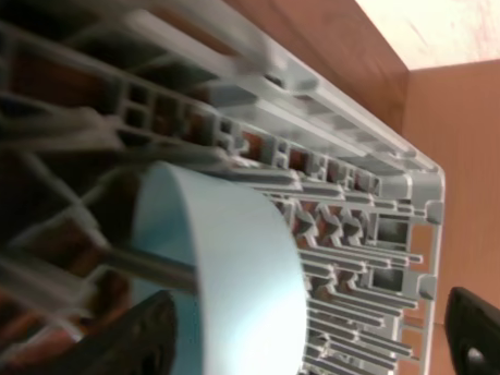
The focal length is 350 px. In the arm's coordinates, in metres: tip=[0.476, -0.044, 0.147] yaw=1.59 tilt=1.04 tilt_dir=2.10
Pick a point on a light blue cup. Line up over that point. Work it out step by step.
Light blue cup: pixel (210, 225)
Where the gripper would land: (230, 301)
Offset right in the picture ≈ 0.000 m
Offset up in the picture ≈ 0.023 m
Picture right, in the arm's axes = (cos(yaw), sin(yaw)) = (cos(1.59), sin(1.59)) = (-0.019, 1.000)
Picture up, in the arm's axes = (-sin(yaw), cos(yaw)) = (-1.000, -0.019)
Move = offset right · picture right + offset up · picture up = 0.000 · (-0.019, 1.000) + 0.023 · (-1.000, -0.019) = (-0.023, 0.000) m
Target = tip + move = (0.476, -0.044) + (-0.023, 0.000) = (0.453, -0.044) m
Length of the move = √((-0.023)² + 0.000²) = 0.023 m
Lined up to begin with (within 0.02 m)? 0.023 ≥ 0.02, so no
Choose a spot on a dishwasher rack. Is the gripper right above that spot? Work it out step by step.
Dishwasher rack: pixel (145, 76)
Where the gripper would land: (230, 301)
Offset right in the picture ≈ 0.033 m (as if seen from straight overhead; perspective puts the point's pixel left of the landing spot)
Offset up in the picture ≈ 0.097 m
Picture right, in the arm's axes = (cos(yaw), sin(yaw)) = (cos(1.59), sin(1.59)) = (-0.019, 1.000)
Picture up, in the arm's axes = (-sin(yaw), cos(yaw)) = (-1.000, -0.019)
Move = offset right · picture right + offset up · picture up = 0.033 · (-0.019, 1.000) + 0.097 · (-1.000, -0.019) = (-0.098, 0.031) m
Target = tip + move = (0.476, -0.044) + (-0.098, 0.031) = (0.378, -0.013) m
Length of the move = √((-0.098)² + 0.031²) = 0.103 m
Lined up (within 0.02 m)? 0.103 ≥ 0.02, so no
